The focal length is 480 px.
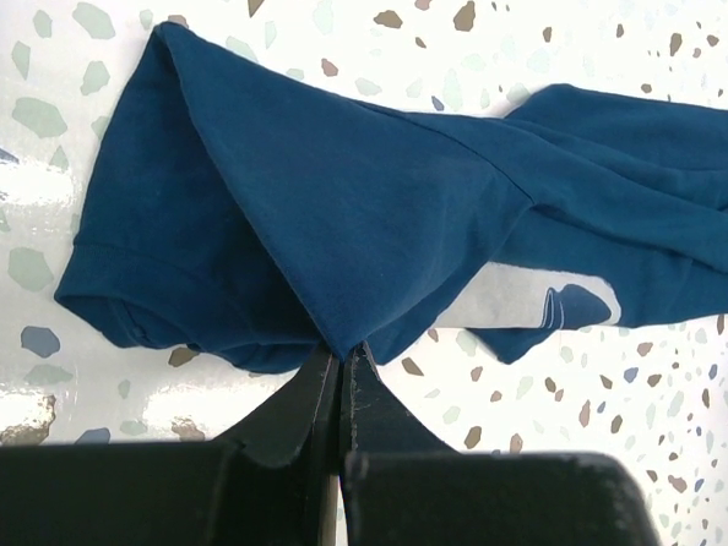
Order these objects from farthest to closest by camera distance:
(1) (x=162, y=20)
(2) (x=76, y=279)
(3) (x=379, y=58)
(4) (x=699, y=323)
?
(4) (x=699, y=323)
(3) (x=379, y=58)
(1) (x=162, y=20)
(2) (x=76, y=279)

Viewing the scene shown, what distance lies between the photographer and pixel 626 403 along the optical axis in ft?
1.255

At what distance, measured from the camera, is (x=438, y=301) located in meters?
0.267

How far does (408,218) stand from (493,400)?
0.492ft

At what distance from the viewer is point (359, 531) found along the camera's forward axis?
3.1 cm

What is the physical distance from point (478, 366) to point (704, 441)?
283 millimetres

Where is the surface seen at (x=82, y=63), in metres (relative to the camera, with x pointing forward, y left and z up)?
(0.212, 0.126, 0.094)

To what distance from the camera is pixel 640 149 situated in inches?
14.63

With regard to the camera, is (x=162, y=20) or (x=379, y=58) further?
(x=379, y=58)

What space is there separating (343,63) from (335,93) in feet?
0.090

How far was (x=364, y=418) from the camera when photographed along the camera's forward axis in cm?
8.5

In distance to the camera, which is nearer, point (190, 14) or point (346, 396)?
point (346, 396)

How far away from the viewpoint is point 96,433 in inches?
8.56

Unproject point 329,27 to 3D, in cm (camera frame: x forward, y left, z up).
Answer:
(26.3, 1.9, 13.7)

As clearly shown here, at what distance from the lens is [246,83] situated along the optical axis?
22.7 cm

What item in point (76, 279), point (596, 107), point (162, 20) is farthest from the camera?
point (596, 107)

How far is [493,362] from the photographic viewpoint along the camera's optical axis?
1.047 feet

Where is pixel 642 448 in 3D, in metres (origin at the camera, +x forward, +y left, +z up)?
(0.393, -0.233, -0.147)

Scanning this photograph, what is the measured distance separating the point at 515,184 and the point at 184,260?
193mm

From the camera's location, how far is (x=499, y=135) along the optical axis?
288 mm

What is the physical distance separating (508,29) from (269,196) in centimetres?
22.0

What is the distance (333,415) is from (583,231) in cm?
30.6

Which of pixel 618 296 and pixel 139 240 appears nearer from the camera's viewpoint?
pixel 139 240
